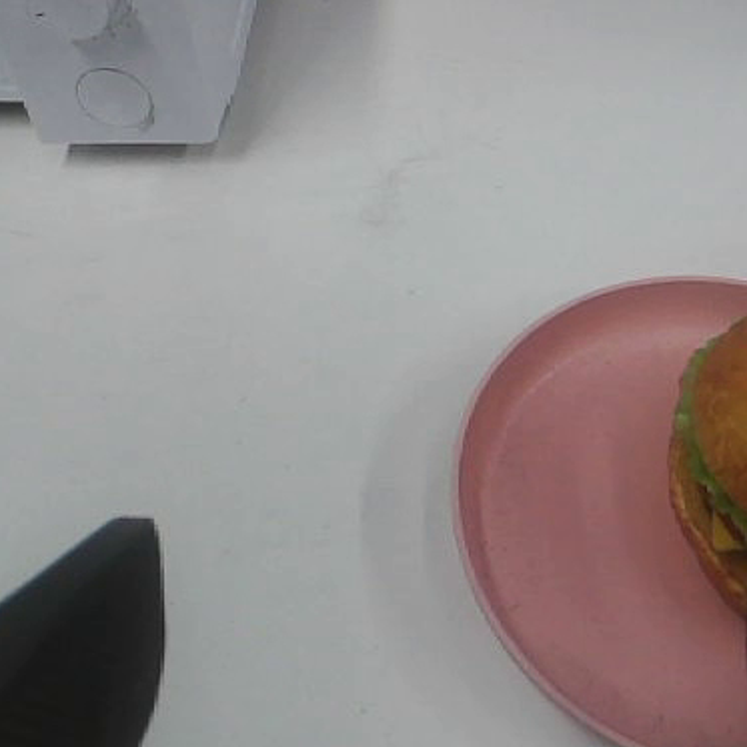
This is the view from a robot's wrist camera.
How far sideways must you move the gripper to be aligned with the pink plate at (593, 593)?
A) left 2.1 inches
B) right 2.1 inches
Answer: B
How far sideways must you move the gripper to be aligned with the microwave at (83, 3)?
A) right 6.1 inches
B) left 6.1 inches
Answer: B
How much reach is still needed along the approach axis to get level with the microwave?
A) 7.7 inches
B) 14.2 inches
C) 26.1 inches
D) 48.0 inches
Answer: B
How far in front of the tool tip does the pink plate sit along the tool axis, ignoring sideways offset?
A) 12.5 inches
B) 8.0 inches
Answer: B
